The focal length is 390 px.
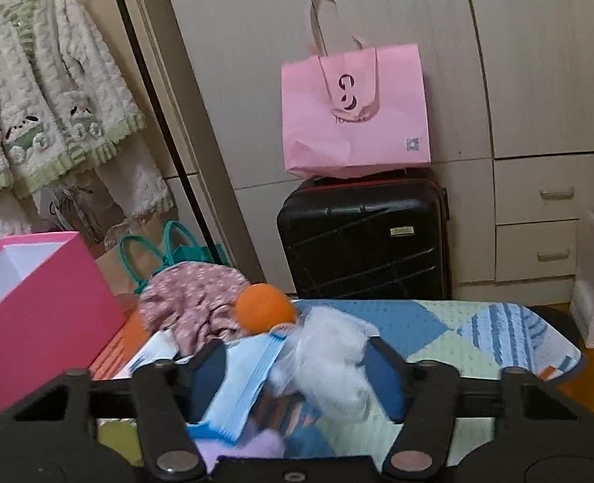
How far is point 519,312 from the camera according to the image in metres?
0.269

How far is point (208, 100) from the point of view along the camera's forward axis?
3.221ft

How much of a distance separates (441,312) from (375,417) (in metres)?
0.105

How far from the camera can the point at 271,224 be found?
1133 millimetres

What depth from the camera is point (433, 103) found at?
84.0 cm

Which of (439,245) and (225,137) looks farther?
(225,137)

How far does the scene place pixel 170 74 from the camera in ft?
3.619

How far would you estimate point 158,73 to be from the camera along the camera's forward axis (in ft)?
3.583

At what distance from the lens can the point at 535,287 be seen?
1.011 m

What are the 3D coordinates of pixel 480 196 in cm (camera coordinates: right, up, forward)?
(46.4, 11.7, 92.3)

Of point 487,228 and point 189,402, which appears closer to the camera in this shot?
point 189,402

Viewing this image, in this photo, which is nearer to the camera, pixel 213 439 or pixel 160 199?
pixel 213 439

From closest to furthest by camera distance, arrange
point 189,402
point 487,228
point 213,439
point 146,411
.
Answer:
point 146,411 < point 189,402 < point 213,439 < point 487,228

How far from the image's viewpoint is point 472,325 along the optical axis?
0.268 metres

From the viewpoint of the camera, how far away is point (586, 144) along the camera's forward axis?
76.4 centimetres

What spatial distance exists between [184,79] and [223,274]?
104.0 centimetres

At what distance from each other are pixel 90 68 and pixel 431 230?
3.314ft

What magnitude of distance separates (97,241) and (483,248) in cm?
138.0

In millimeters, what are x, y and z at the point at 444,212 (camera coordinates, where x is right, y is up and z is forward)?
(319, 64, 816)

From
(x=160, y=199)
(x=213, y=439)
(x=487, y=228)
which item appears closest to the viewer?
(x=213, y=439)

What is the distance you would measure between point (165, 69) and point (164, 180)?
0.388m

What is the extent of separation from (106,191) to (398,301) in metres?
1.291

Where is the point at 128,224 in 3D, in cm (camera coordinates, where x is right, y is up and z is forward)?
(-52.3, 5.6, 115.8)
